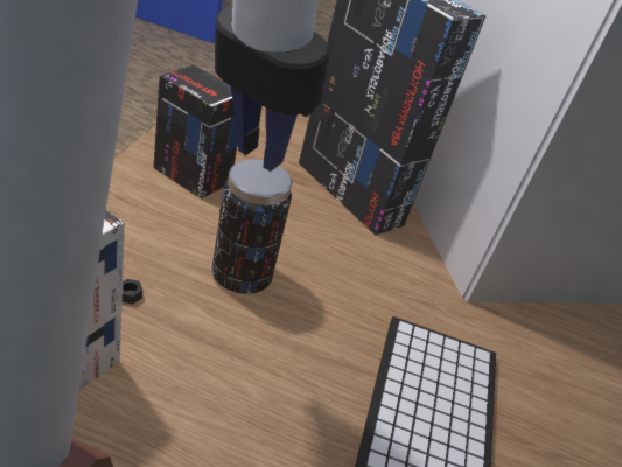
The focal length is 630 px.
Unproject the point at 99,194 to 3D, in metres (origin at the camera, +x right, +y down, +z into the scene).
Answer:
(-0.087, -0.016, 0.258)

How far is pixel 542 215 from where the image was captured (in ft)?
2.514

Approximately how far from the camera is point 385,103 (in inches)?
32.88

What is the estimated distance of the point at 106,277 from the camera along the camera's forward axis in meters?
0.557

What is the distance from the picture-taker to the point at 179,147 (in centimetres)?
87.6

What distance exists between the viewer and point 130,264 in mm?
766

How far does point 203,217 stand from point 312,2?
0.471 meters

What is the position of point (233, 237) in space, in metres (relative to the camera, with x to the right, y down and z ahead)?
(-0.087, 0.005, 0.712)

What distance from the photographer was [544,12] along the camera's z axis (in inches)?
27.81

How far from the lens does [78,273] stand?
0.268m

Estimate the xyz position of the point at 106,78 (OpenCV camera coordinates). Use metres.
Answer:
(-0.075, -0.057, 0.231)

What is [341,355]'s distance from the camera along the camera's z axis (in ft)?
2.382

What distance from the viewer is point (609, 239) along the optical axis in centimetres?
82.0

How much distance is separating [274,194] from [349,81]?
0.277m
